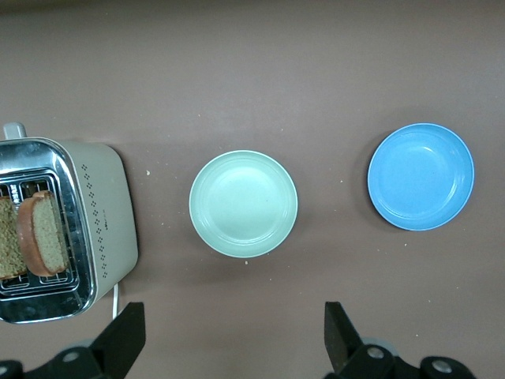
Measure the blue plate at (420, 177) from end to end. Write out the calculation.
True size ≈ 20.0 cm
Opposite edges: (420, 123), (420, 230)
Size in the image = 230 - 123 = 107 px
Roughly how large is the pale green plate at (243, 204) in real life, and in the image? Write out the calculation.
True size ≈ 20.0 cm
Opposite edges: (188, 204), (297, 204)
Size in the image = 297 - 188 = 109 px
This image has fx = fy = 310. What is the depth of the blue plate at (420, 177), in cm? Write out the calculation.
Depth = focal length * true size / size in the image = 310 * 20.0 / 107 = 57.9 cm
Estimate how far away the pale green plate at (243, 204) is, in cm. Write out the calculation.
Depth = focal length * true size / size in the image = 310 * 20.0 / 109 = 56.9 cm
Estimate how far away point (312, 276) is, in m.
0.602
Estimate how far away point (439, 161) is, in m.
0.571
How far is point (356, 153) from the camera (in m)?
0.577
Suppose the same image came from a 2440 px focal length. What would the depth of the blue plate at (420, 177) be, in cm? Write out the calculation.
Depth = focal length * true size / size in the image = 2440 * 20.0 / 107 = 456.1 cm
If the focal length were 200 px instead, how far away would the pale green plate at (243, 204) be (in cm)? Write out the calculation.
Depth = focal length * true size / size in the image = 200 * 20.0 / 109 = 36.7 cm
